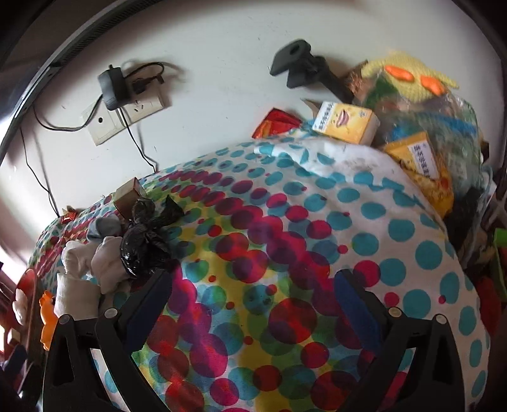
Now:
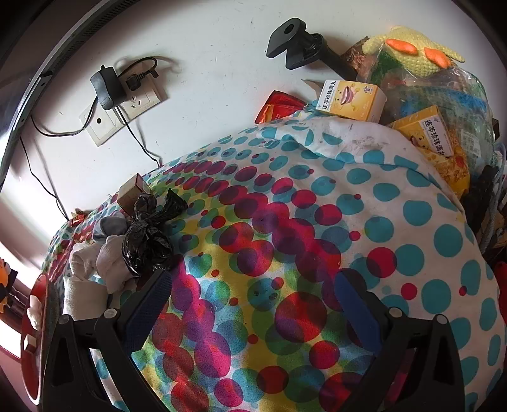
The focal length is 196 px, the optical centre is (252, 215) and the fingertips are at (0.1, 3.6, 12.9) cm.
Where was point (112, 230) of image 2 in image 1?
[107, 231]
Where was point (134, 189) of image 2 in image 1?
[131, 193]
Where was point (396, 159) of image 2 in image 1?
[384, 180]
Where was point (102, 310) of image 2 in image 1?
[95, 309]
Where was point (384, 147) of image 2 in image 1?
[374, 169]
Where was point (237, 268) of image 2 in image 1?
[233, 275]
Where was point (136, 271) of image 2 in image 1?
[134, 273]
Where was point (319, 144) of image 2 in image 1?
[313, 163]
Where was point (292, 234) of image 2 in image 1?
[285, 246]
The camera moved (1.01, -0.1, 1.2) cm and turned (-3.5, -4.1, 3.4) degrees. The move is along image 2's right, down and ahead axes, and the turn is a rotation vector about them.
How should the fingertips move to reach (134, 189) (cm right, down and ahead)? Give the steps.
Match in image 1: (131, 193)
Lens distortion: large, but it has little effect on this depth
With the camera's turn undone = (131, 193) rotated by (3.5, 4.1, -3.4) degrees = (147, 189)
Shift in x = 147 - 134 = 13 px
Pixels from centre = 147 - 252 = -105 px
Depth = (focal length * move right - pixels from centre * move ahead) / shift = (196 * 1.01 - (-105) * 1.2) / 13 = (197.96 - (-126)) / 13 = 323.96 / 13 = 24.9 cm
Right of the camera: about -17.5 cm
Down from the camera: about -3.7 cm
Offset = (right, down, depth) - fingertips = (-17.5, -3.7, 24.9) - (0.1, 3.6, 12.9) = (-17.6, -7.3, 12.0) cm
Would closing now pinch that exact spot? no
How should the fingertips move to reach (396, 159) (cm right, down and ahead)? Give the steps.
Match in image 1: (384, 180)
Lens distortion: too large to triangulate
Estimated depth: about 13.9 cm
Right of the camera: about 13.2 cm
Down from the camera: about -5.2 cm
Offset = (right, down, depth) - fingertips = (13.2, -5.2, 13.9) - (0.1, 3.6, 12.9) = (13.1, -8.8, 1.0) cm
Would closing now pinch that exact spot? no
